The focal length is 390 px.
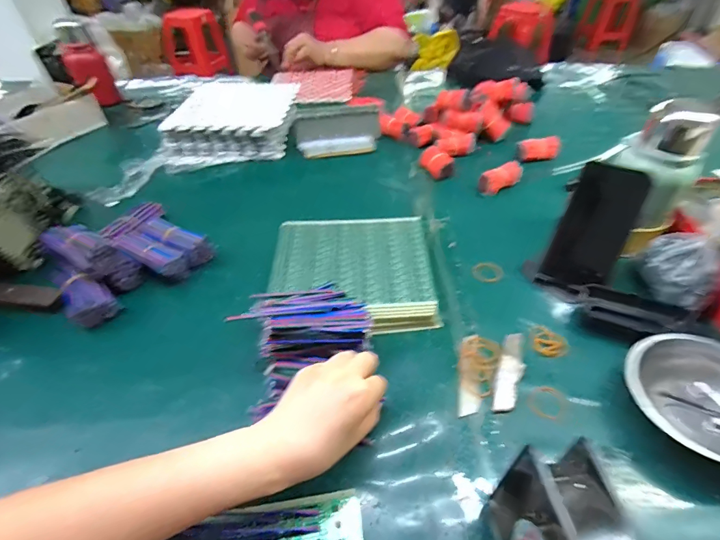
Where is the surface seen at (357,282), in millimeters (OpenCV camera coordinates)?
(-3, 15, 468)

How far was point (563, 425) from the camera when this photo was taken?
36.5 cm

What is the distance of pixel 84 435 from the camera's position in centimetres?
37.9

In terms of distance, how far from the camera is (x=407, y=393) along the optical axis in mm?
398

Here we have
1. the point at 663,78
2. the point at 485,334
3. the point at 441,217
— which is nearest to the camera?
the point at 485,334

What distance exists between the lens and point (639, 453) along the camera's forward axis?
34.5cm

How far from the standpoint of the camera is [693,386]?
383 millimetres

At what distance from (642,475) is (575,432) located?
0.056m

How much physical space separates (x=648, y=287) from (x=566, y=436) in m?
0.223

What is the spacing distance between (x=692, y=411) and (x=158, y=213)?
0.706m

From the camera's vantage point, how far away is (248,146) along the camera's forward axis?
745 mm

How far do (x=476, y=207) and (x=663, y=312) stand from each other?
279 millimetres

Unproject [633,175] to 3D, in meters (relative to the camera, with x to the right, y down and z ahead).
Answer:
(0.299, -0.103, 0.424)

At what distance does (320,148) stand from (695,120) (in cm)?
55.0

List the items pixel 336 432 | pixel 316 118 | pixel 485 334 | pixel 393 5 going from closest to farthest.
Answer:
pixel 336 432
pixel 485 334
pixel 316 118
pixel 393 5

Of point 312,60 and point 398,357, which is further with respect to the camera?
point 312,60

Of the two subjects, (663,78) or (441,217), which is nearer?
(441,217)

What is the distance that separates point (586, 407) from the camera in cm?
37.6

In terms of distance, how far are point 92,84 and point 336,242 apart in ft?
2.442

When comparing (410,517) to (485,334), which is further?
(485,334)

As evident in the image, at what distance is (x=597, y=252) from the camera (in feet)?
1.494

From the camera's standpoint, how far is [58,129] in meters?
0.785

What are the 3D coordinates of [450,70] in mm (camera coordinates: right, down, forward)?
(237, -520, 1010)
